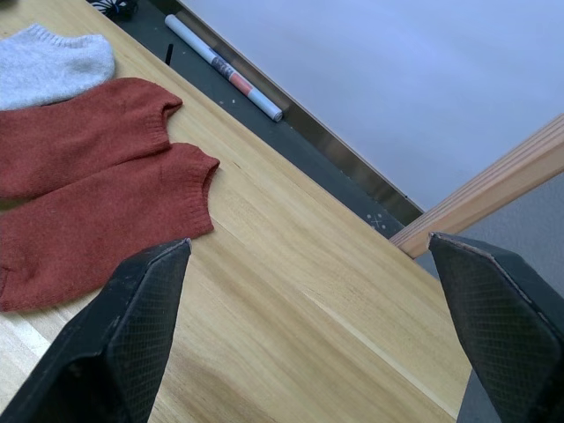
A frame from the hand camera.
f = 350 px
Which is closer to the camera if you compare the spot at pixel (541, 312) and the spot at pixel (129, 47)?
spot at pixel (541, 312)
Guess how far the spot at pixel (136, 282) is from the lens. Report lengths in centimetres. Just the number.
6.9
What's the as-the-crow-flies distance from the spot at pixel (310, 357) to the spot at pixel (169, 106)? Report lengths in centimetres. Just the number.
28.9
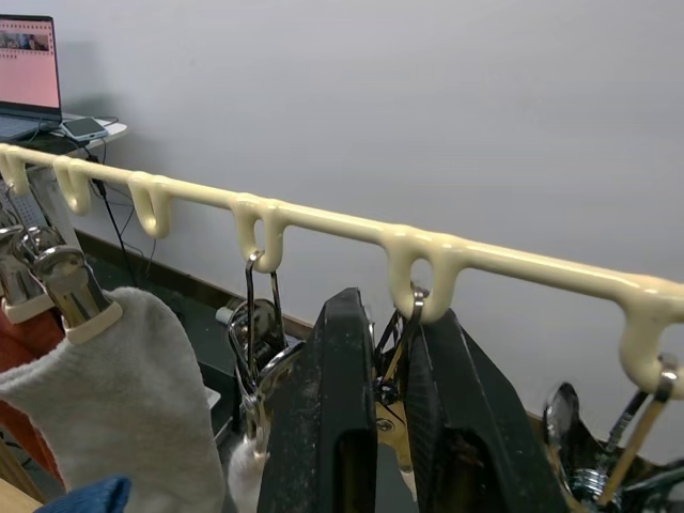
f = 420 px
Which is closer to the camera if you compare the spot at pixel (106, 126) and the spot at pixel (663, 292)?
spot at pixel (663, 292)
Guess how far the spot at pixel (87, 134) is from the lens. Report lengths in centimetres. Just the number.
96.6
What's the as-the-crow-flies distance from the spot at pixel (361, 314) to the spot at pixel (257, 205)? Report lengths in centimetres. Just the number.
3.5
